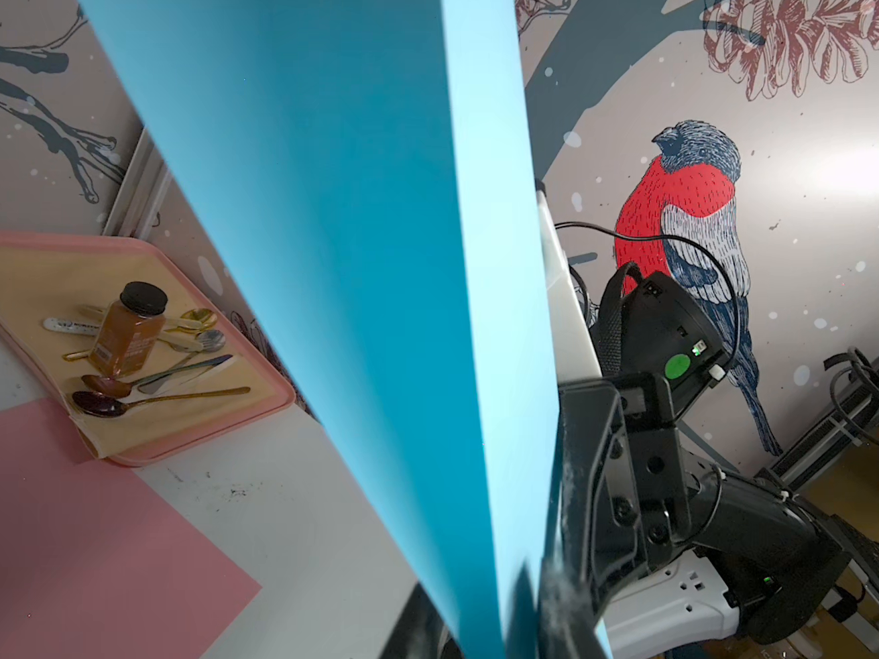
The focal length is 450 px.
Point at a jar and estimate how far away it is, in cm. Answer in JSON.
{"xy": [135, 315], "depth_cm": 50.6}
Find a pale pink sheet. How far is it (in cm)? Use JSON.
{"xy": [41, 594], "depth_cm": 35.9}
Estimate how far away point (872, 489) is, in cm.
66.2
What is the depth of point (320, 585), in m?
0.511
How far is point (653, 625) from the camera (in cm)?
36.2
